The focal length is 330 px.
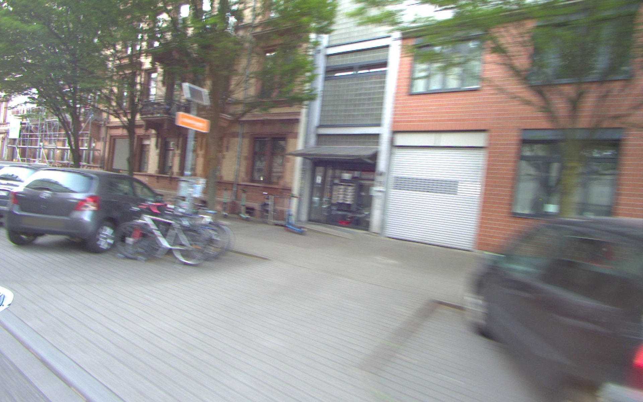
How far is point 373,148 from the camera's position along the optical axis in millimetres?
12502

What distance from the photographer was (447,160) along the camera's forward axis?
11.1 m

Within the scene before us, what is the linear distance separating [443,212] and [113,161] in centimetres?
2199

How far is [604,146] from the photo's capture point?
627cm

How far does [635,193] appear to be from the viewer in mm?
8492

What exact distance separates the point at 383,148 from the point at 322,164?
114 inches

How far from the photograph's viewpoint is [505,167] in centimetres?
1004

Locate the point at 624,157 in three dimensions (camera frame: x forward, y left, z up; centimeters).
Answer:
(865, -789, 132)

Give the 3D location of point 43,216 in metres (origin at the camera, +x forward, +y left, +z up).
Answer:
(5.75, 4.87, -0.10)

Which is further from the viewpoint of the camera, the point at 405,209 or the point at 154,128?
the point at 154,128

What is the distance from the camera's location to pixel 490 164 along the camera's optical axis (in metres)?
10.3

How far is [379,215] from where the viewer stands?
12132 millimetres

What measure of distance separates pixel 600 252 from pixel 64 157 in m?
33.3

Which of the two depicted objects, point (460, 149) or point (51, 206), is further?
point (460, 149)

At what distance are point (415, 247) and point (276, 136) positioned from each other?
26.2 feet

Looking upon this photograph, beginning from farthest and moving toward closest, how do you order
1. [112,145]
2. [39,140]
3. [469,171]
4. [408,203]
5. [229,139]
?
[39,140]
[112,145]
[229,139]
[408,203]
[469,171]

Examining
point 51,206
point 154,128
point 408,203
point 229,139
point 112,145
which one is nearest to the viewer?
point 51,206

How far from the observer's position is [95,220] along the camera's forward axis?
604 centimetres

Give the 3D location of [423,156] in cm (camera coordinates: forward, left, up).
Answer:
(1154, -350, 179)

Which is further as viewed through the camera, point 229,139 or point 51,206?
point 229,139

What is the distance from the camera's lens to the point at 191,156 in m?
18.6

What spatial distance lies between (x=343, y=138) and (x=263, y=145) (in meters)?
6.18

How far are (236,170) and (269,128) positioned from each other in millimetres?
2577
